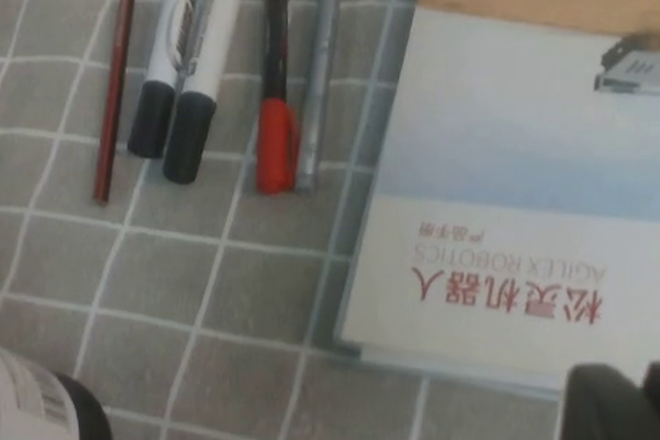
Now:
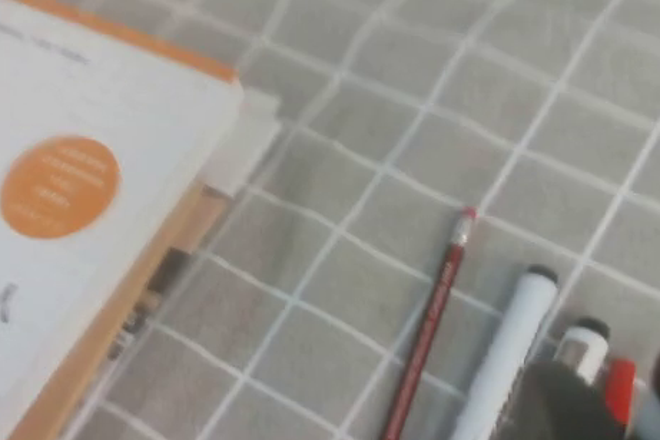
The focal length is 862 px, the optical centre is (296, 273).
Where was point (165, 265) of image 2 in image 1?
out of view
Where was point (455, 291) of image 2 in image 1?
out of view
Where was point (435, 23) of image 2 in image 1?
out of view
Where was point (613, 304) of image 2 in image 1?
out of view
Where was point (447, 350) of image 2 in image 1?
out of view
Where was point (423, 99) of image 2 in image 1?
out of view
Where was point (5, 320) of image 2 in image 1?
out of view
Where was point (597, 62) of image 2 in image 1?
out of view
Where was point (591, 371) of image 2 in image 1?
out of view
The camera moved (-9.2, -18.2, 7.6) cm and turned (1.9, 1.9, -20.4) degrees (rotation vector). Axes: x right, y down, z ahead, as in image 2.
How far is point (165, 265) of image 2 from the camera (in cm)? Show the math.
In image 1: out of view, so can't triangulate
Estimated depth ≈ 38.2 cm
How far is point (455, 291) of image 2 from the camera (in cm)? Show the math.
In image 1: out of view, so can't triangulate
Estimated depth ≈ 36.4 cm
